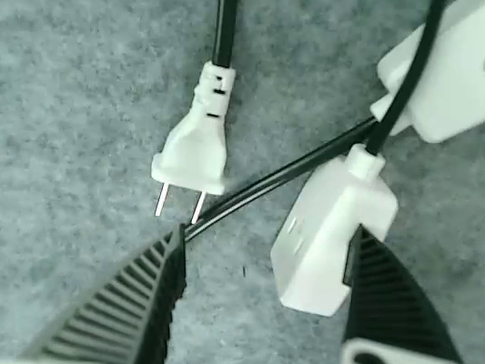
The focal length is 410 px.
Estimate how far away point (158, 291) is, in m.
0.096
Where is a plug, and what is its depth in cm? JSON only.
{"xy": [344, 197], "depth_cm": 12.5}
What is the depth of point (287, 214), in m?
0.153
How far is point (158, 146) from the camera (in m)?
0.137
